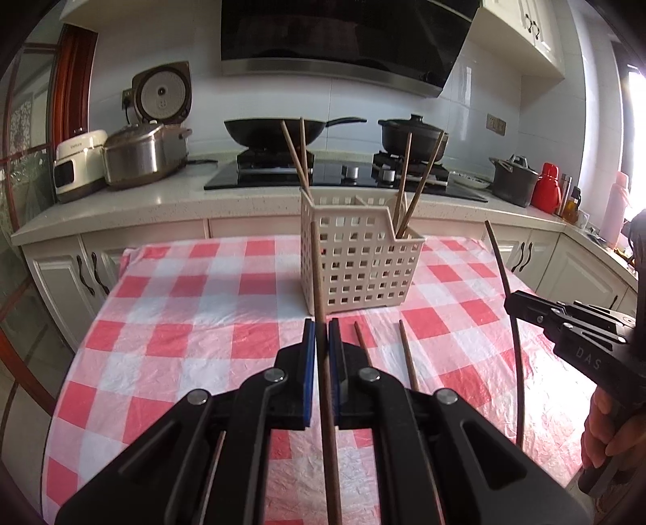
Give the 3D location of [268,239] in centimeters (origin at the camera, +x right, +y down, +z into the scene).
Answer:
(-11.1, -5.4, 50.6)

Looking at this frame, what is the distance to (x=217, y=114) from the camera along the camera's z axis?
81.5cm

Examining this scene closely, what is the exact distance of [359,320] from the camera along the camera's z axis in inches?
12.61

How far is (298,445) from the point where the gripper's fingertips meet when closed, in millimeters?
131

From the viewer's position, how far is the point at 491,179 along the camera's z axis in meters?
1.175

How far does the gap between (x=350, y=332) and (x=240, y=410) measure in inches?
9.84

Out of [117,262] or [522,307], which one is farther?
[117,262]

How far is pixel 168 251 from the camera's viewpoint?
441 millimetres

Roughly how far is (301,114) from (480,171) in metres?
1.045

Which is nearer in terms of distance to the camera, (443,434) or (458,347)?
(443,434)

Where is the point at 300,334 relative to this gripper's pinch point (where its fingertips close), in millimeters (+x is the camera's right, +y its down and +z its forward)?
(-26, 48, 164)

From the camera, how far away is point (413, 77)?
2.474 feet

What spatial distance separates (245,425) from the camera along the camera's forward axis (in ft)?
0.183

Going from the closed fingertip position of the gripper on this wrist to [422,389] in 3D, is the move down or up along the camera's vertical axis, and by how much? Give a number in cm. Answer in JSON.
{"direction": "down", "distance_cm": 9.8}

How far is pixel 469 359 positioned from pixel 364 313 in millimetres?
157

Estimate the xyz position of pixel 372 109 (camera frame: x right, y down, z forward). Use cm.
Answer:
(22.0, -68.3, 91.9)

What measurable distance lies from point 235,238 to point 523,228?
2.984 feet

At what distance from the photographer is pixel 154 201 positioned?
0.433m

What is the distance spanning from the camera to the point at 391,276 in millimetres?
314

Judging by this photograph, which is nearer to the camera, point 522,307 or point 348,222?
point 522,307

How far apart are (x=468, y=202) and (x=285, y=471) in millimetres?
711

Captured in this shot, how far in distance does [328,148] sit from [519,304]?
1.000m

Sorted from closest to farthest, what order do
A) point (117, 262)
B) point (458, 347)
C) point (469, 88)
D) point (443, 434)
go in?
point (443, 434) → point (458, 347) → point (117, 262) → point (469, 88)

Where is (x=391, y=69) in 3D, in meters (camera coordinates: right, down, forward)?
(0.271, -0.772, 0.727)

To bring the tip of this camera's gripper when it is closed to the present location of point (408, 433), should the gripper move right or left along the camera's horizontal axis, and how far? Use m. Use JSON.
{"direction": "right", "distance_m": 0.023}

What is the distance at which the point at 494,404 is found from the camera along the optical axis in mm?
200

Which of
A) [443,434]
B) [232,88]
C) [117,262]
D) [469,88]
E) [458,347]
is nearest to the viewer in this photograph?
[443,434]
